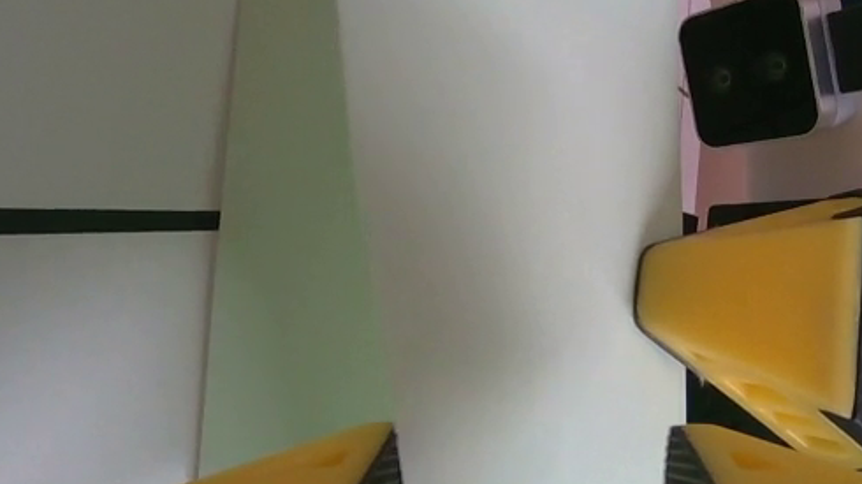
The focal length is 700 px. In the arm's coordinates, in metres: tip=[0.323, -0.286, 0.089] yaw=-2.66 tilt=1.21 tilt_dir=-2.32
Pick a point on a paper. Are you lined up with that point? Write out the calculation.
Paper: pixel (488, 328)
Going straight down, the gripper lands at: (126, 369)
Offset right in the image ≈ 0.015 m
Offset up in the image ≈ 0.011 m
Image right, in the arm's axes = (cos(yaw), sin(yaw)) = (cos(-2.66), sin(-2.66)) = (-0.886, -0.463)
Image up, in the arm's axes = (-sin(yaw), cos(yaw)) = (0.463, -0.886)
Move = offset right × image right + offset up × image up = 0.015 × (-0.886, -0.463) + 0.011 × (0.463, -0.886) = (-0.008, -0.017) m
Target = tip + move = (0.323, -0.286) + (-0.008, -0.017) = (0.315, -0.303) m
Length of the move = √((-0.008)² + (-0.017)²) = 0.019 m
Lined up (within 0.02 m)? 0.019 < 0.02, so yes
